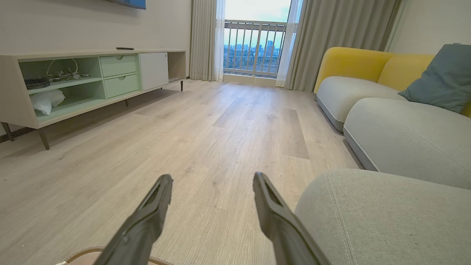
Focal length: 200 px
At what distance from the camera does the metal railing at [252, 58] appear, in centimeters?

The depth is 369.8 centimeters.

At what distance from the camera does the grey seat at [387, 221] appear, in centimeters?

The depth is 30.3 centimeters.

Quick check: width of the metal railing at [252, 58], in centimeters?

roughly 101.4 centimeters

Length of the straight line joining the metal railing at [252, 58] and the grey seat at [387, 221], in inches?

Close to 151.1 inches.

